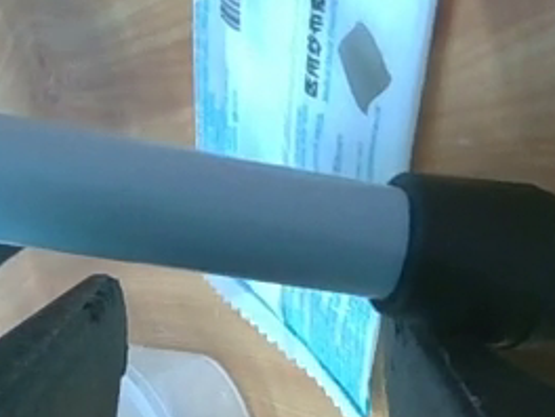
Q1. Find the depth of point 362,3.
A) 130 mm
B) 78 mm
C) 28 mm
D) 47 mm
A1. A

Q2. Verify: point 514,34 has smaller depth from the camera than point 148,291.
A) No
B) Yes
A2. B

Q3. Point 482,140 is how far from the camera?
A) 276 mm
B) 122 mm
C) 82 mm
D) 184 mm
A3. B

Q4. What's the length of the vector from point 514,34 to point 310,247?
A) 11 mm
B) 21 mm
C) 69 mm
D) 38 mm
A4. D

